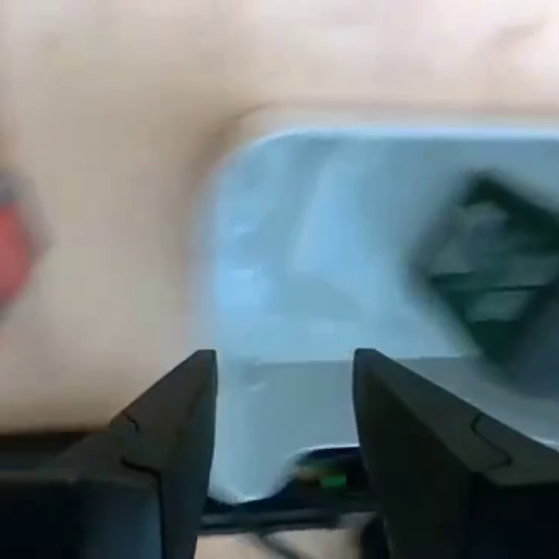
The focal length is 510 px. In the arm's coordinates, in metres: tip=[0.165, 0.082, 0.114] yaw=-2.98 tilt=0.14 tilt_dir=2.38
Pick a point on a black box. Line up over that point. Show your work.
Black box: at (545, 311)
Spot straight below the gripper: (238, 192)
Offset right in the image ≈ 0.102 m
Offset up in the image ≈ -0.024 m
Image right, in the arm's axes = (cos(yaw), sin(yaw)) = (cos(-2.98), sin(-2.98)) = (-0.987, -0.161)
Image up, in the arm's axes = (-sin(yaw), cos(yaw)) = (0.161, -0.987)
Move = offset right × image right + offset up × image up = 0.102 × (-0.987, -0.161) + (-0.024) × (0.161, -0.987) = (-0.105, 0.007) m
Target = tip + move = (0.165, 0.082) + (-0.105, 0.007) = (0.060, 0.089) m
Distance to move = √((-0.105)² + 0.007²) = 0.105 m
Lined up before moving (within 0.02 m)? 0.105 ≥ 0.02, so no
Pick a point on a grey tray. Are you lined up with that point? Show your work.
Grey tray: at (361, 266)
Spot straight below the gripper: (238, 192)
Offset right in the image ≈ 0.059 m
Offset up in the image ≈ -0.038 m
Image right, in the arm's axes = (cos(yaw), sin(yaw)) = (cos(-2.98), sin(-2.98)) = (-0.987, -0.161)
Image up, in the arm's axes = (-sin(yaw), cos(yaw)) = (0.161, -0.987)
Move = offset right × image right + offset up × image up = 0.059 × (-0.987, -0.161) + (-0.038) × (0.161, -0.987) = (-0.064, 0.028) m
Target = tip + move = (0.165, 0.082) + (-0.064, 0.028) = (0.101, 0.110) m
Distance to move = √((-0.064)² + 0.028²) = 0.070 m
Lined up (within 0.02 m)? 0.070 ≥ 0.02, so no
